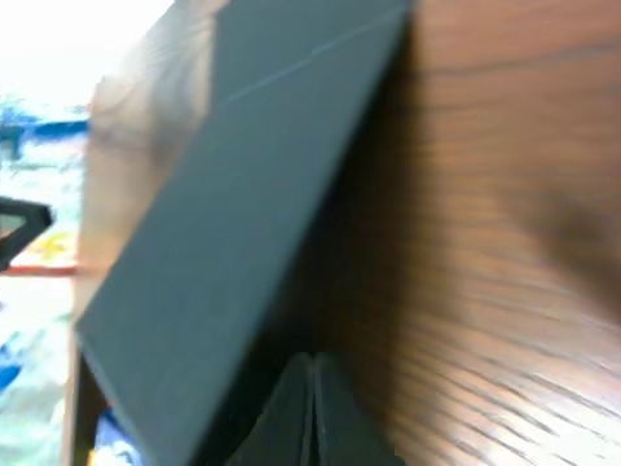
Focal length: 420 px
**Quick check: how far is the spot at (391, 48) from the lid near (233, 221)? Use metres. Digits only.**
0.093

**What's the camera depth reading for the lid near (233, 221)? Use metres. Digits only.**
0.178

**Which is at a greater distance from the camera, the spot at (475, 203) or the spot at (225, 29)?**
spot at (225, 29)

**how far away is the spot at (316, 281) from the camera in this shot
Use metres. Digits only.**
0.198

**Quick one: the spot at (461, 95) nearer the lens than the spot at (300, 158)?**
yep

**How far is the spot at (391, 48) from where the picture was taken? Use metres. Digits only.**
0.159

